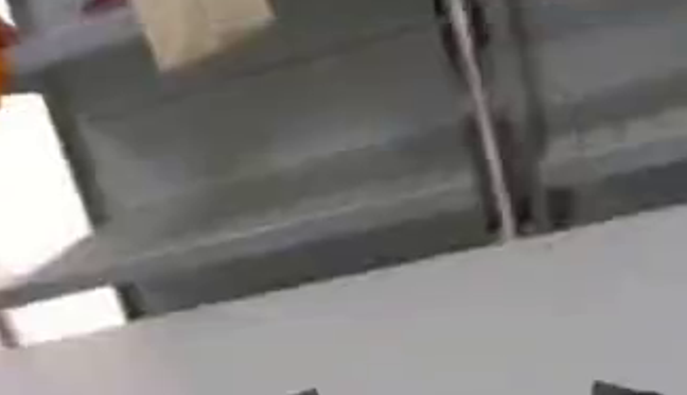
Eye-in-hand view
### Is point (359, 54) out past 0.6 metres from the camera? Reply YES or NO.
YES

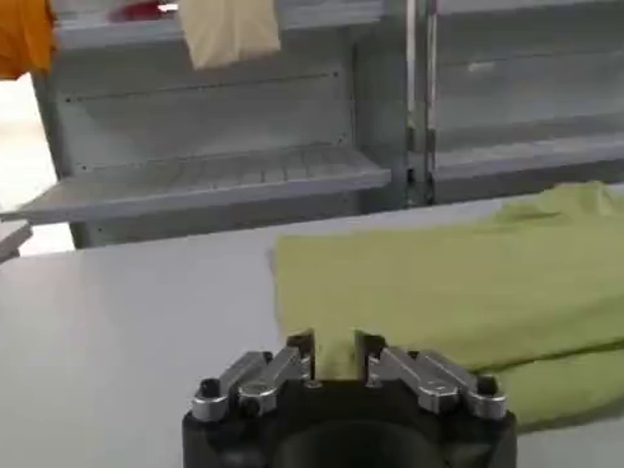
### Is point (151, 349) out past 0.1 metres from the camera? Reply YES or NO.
YES

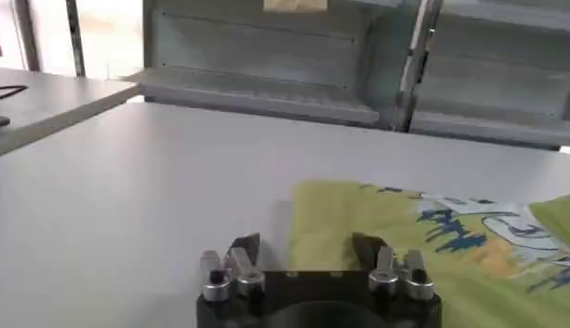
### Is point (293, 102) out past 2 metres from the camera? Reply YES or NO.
NO

